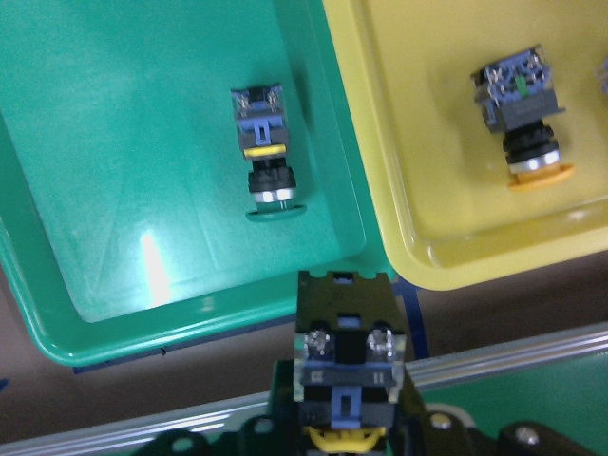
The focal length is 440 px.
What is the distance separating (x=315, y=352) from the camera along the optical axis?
0.12m

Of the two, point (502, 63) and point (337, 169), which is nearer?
point (502, 63)

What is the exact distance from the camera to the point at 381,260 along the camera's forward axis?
0.923 ft

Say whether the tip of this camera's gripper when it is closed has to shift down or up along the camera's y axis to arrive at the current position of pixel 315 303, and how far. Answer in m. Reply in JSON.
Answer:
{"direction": "up", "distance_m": 0.036}

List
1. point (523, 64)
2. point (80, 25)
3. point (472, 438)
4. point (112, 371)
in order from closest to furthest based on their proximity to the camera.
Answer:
point (472, 438)
point (523, 64)
point (80, 25)
point (112, 371)

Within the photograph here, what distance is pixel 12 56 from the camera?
10.92 inches

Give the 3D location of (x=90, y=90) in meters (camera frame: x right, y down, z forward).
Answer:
(-0.137, -0.088, 0.281)

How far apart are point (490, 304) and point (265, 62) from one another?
0.727 feet

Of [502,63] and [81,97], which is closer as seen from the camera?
[502,63]

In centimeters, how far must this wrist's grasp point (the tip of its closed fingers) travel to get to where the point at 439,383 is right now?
10.7

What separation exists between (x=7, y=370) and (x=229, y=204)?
20.7 centimetres

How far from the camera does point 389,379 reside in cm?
11.9

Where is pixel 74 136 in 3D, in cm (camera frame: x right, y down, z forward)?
(-15.0, -6.0, 28.7)

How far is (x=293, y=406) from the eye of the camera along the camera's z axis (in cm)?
12.5

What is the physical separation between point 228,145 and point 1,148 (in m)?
0.14

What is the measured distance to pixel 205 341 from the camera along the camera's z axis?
1.030 ft

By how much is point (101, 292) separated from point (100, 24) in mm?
175

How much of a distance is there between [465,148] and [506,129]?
0.03 meters

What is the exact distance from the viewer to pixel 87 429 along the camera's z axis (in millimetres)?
276

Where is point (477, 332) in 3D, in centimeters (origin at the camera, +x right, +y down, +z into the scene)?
(12.0, 7.4, 31.0)

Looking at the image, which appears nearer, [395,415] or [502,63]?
[395,415]

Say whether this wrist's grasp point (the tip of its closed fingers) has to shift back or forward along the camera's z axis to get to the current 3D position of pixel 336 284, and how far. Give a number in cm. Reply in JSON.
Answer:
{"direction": "back", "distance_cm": 1.8}

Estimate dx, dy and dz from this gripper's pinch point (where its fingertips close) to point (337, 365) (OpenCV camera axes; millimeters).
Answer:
(-3, -21, -43)

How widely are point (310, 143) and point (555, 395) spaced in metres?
0.20

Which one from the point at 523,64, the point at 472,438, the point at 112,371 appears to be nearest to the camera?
the point at 472,438

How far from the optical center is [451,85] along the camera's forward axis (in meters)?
0.28

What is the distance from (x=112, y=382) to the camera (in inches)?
12.61
